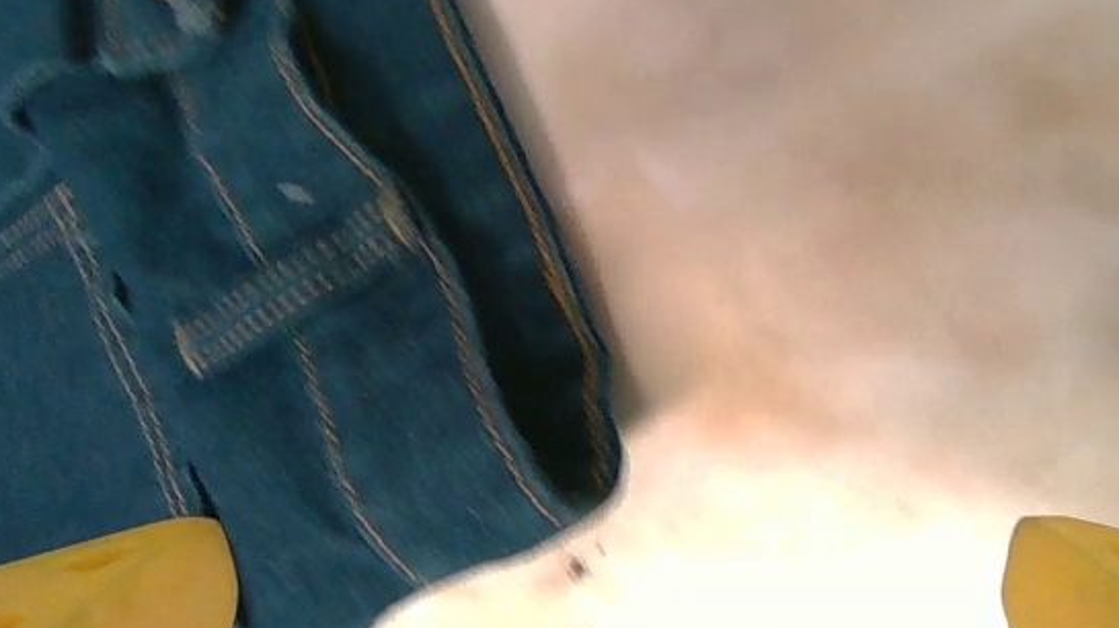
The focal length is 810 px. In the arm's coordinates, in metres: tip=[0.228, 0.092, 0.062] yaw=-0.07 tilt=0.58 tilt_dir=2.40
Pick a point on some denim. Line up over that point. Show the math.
Denim: at (269, 296)
Going straight down, the gripper lands at: (754, 428)
Offset right in the image ≈ -0.097 m
Offset up in the image ≈ 0.018 m
Image right, in the arm's axes = (cos(yaw), sin(yaw)) = (cos(-0.07), sin(-0.07)) = (0.998, -0.070)
Image up, in the arm's axes = (-sin(yaw), cos(yaw)) = (0.070, 0.998)
Move = offset right × image right + offset up × image up = -0.097 × (0.998, -0.070) + 0.018 × (0.070, 0.998) = (-0.096, 0.025) m
Target = tip + move = (0.228, 0.092) + (-0.096, 0.025) = (0.132, 0.117) m
Length of the move = √((-0.096)² + 0.025²) = 0.099 m
Lined up already (within 0.02 m)? 0.099 ≥ 0.02, so no
